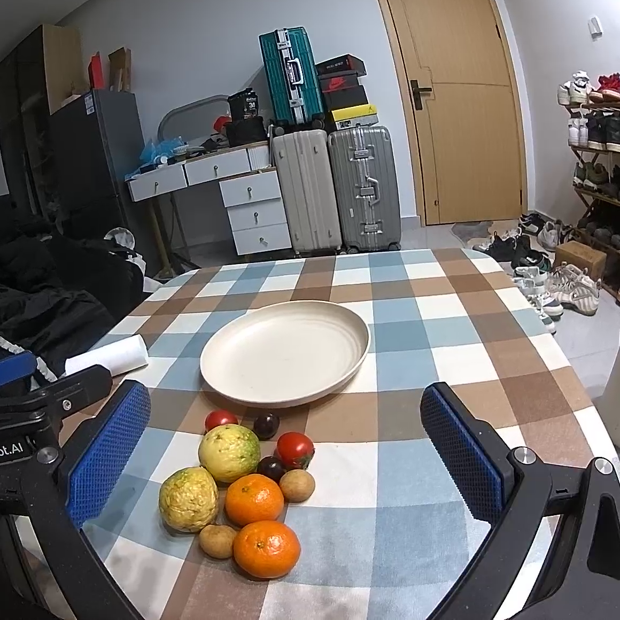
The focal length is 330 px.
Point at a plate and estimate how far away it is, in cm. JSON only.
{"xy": [289, 353], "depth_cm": 41.7}
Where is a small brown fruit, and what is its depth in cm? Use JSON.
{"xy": [297, 483], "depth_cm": 22.3}
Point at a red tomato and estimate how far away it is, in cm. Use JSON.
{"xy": [295, 449], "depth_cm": 25.3}
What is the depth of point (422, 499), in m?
0.202
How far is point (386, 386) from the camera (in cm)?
33.2
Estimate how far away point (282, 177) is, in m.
1.972
